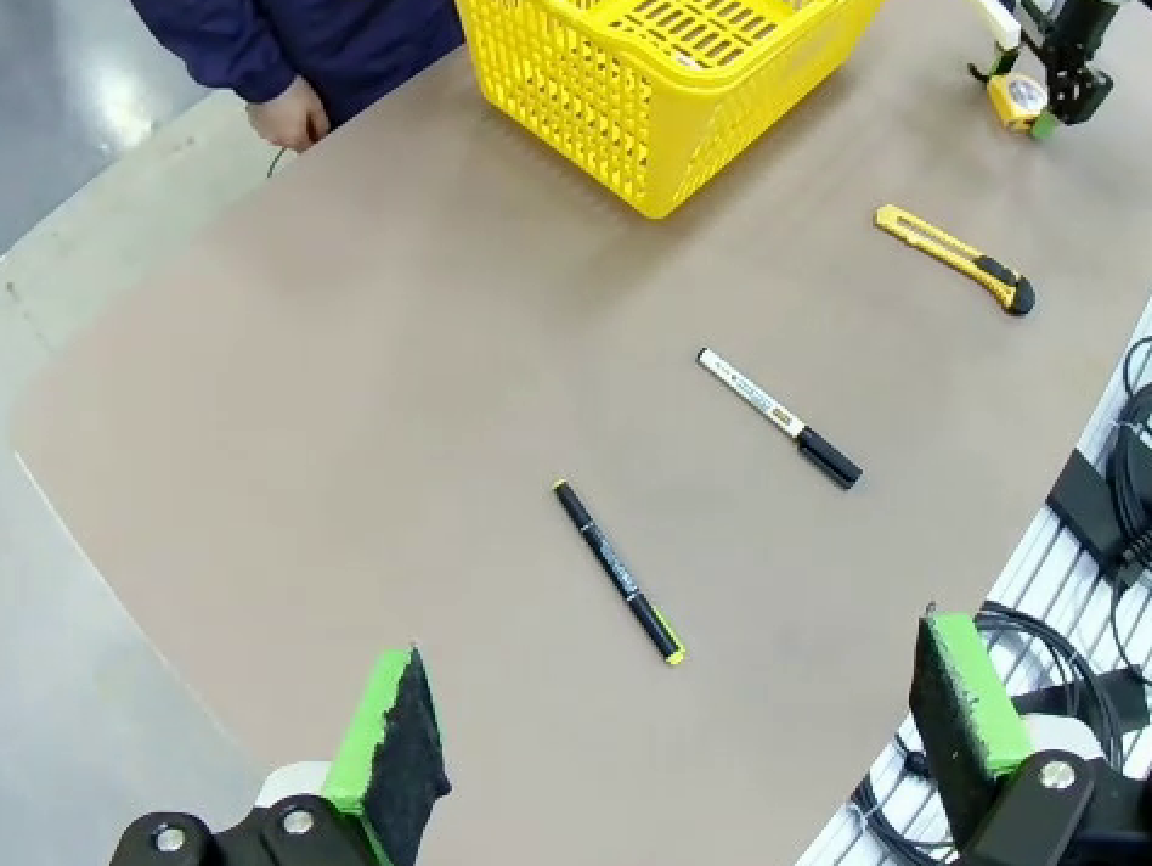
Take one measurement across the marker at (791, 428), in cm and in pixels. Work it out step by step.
Actual span ≈ 13.7 cm
Edge pixels: (700, 352), (855, 481)
Span in the image = sqrt((855 - 700)^2 + (481 - 352)^2) = 202 px
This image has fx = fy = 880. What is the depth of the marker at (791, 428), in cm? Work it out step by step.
Distance = focal length * actual span / span in the image = 880 * 13.7 / 202 = 59.7 cm
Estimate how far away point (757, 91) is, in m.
0.559
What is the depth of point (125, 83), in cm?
185.9
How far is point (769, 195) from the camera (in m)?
0.675
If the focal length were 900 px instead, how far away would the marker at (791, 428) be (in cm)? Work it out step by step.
Distance = focal length * actual span / span in the image = 900 * 13.7 / 202 = 61.0 cm
